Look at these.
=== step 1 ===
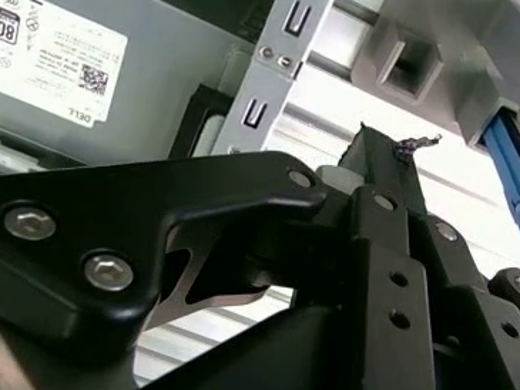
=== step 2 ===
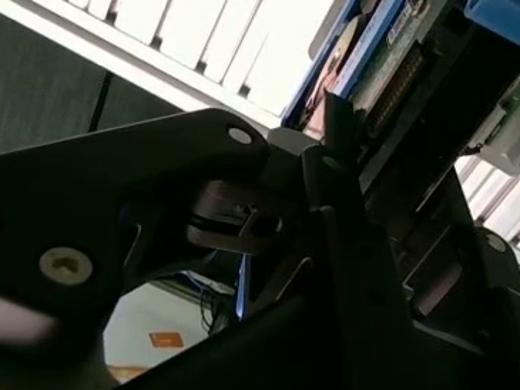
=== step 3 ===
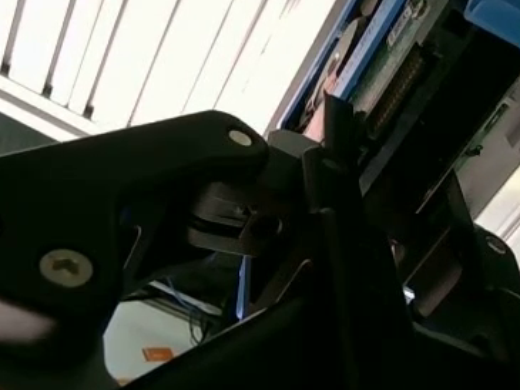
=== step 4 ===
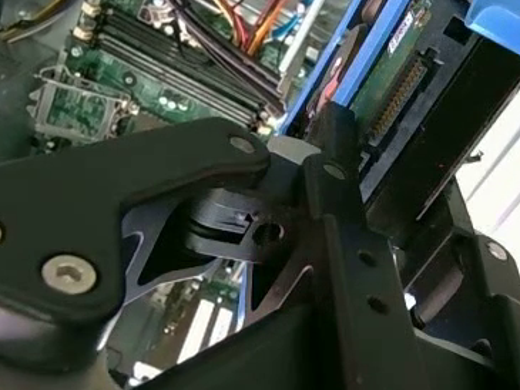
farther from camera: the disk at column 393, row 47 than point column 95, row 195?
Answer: yes
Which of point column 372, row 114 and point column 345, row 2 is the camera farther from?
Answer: point column 345, row 2
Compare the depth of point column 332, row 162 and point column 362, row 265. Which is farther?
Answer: point column 332, row 162
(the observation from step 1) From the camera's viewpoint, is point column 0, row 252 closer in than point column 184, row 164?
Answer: yes
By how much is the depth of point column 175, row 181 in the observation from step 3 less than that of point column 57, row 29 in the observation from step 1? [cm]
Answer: 11.7 centimetres
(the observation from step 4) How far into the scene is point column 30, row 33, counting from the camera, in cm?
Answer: 44.0 centimetres
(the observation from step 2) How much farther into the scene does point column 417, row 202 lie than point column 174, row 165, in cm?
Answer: 3.9 centimetres
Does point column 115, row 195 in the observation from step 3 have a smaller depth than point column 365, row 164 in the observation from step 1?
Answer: yes
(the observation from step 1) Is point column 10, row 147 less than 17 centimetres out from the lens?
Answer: no
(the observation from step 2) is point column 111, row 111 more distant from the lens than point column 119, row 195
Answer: yes
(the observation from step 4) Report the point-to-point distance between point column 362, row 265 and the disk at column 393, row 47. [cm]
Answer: 7.3 centimetres
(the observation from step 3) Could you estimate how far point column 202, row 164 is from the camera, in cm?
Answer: 10.1 centimetres
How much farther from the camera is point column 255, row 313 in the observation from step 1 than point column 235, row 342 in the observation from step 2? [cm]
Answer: 40.6 centimetres
